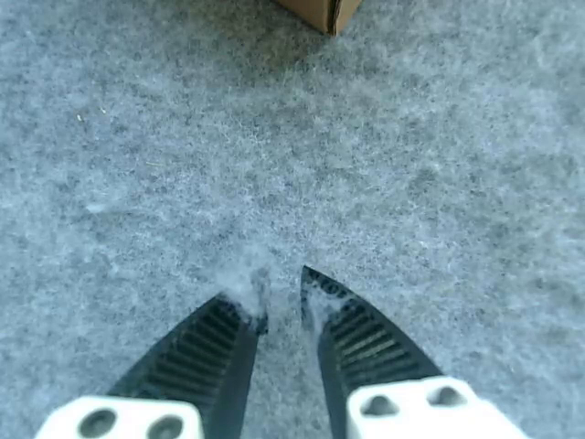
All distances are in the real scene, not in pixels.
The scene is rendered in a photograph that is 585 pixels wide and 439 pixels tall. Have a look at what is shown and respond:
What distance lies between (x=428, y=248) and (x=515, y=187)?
3.2cm

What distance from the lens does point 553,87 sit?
4.98 inches

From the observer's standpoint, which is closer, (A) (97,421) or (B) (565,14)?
(A) (97,421)

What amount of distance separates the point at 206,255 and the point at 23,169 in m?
0.069

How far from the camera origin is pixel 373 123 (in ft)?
0.427

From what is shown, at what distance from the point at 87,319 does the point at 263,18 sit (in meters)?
0.113

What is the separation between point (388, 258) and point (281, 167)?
44mm

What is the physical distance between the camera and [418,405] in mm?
71

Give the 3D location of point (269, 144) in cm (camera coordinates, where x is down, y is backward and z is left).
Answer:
(-2.4, -13.3, 0.7)

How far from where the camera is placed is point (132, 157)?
136 mm

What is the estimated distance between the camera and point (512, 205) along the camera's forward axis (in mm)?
126

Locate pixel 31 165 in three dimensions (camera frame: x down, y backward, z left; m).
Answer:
(-0.018, -0.139, 0.087)

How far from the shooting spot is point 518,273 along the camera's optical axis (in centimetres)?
12.4

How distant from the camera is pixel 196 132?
0.135 metres

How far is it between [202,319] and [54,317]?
0.209 feet

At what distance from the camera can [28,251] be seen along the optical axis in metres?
0.138

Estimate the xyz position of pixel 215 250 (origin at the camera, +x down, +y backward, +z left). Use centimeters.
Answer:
(1.0, -13.3, 2.5)

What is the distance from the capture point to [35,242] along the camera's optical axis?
138 mm

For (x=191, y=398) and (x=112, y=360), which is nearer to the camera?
(x=191, y=398)

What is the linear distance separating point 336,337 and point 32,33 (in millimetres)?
142
